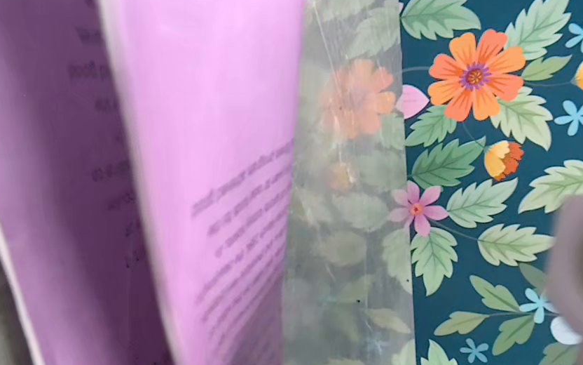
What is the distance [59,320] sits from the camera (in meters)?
0.070

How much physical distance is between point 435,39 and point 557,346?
0.345 metres

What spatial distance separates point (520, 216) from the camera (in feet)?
1.973

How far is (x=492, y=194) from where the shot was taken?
1.994ft

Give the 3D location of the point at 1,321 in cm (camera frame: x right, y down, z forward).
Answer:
(-4.4, 2.0, 6.2)

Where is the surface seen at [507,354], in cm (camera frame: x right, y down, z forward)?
(24.0, 19.2, 61.6)

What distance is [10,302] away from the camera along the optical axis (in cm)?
6.3

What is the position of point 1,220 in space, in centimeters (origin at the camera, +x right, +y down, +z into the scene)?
(-4.2, 0.5, 6.1)

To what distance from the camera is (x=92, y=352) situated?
7.6cm

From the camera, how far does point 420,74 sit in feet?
2.030

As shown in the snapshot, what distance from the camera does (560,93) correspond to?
1.910 feet

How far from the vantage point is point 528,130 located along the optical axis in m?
0.593

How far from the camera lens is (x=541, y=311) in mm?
602

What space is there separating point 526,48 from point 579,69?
1.98 inches
